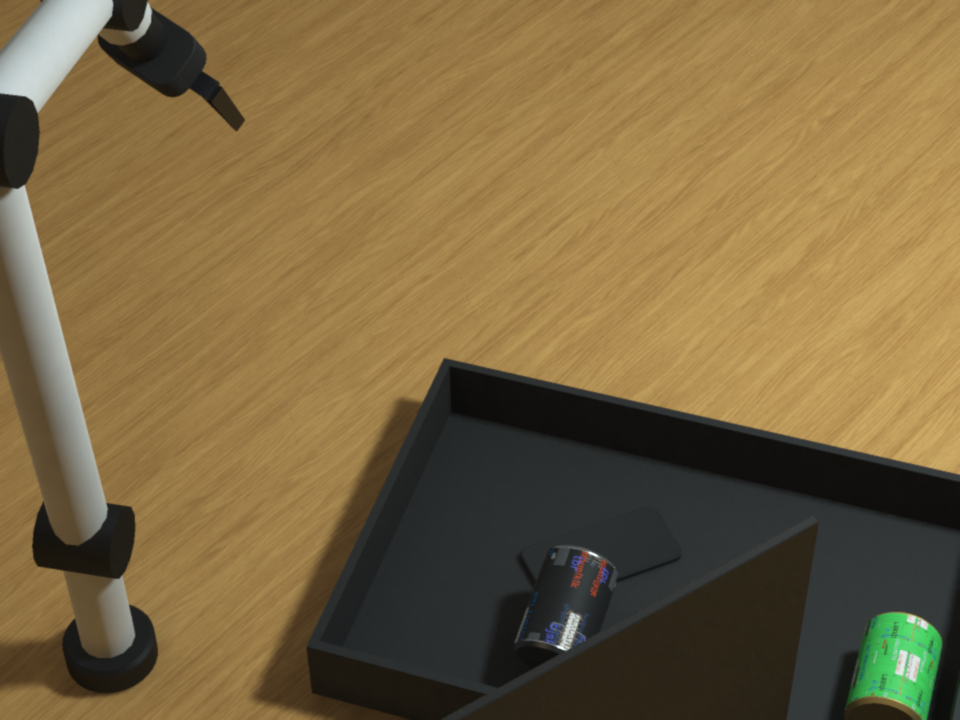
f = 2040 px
Quick one: depth of the can located at column 894, row 669? Report lengths in m.
1.89
Tell me the distance from the viewpoint to the spot at column 374, row 563. Report lengths in m.
2.06
Give me the direct distance from the spot at column 309, row 580 to the spot at column 597, row 357. Report lengths in m.
0.44
What depth does the camera see the spot at column 597, row 357 at? Report lengths in m.
2.29
